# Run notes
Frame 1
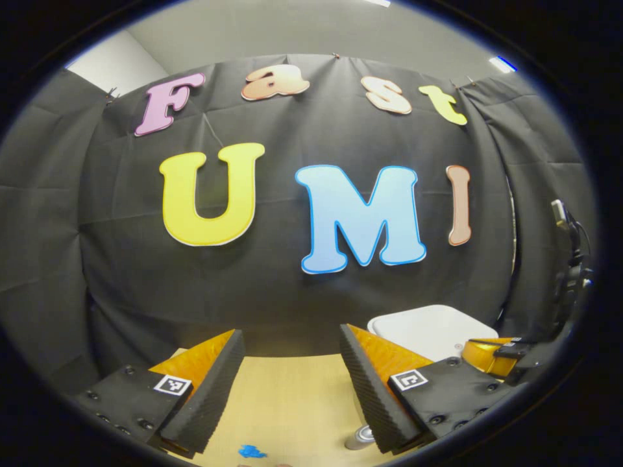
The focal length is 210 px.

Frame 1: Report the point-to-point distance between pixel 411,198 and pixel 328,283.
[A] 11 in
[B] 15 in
[B] 15 in

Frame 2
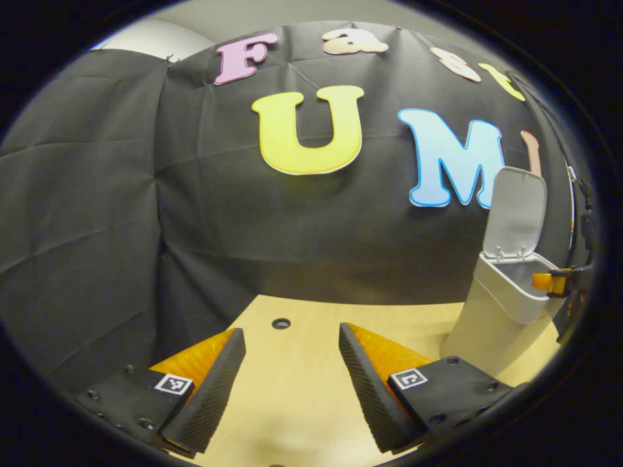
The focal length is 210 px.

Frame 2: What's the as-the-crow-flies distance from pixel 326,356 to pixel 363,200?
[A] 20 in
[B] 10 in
[A] 20 in

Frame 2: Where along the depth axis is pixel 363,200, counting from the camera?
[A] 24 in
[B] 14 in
[A] 24 in

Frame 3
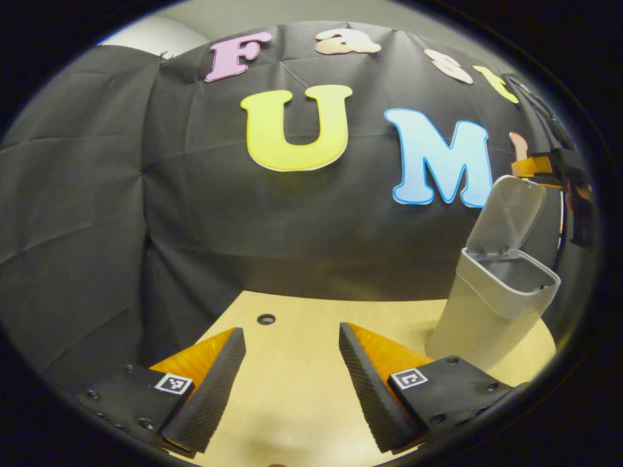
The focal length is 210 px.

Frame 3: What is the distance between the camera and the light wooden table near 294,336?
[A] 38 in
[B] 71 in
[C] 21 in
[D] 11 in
[C] 21 in

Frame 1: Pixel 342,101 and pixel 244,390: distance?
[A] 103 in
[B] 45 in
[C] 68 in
[B] 45 in

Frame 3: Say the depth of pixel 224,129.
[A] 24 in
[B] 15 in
[A] 24 in

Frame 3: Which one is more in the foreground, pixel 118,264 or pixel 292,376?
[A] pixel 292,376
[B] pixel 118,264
[A] pixel 292,376

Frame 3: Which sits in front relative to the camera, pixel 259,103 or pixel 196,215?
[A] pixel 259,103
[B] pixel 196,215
[A] pixel 259,103

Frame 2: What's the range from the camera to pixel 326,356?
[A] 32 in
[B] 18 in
[B] 18 in

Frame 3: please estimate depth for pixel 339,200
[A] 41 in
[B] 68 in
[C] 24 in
[C] 24 in

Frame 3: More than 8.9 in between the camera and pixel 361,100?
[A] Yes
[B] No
[A] Yes

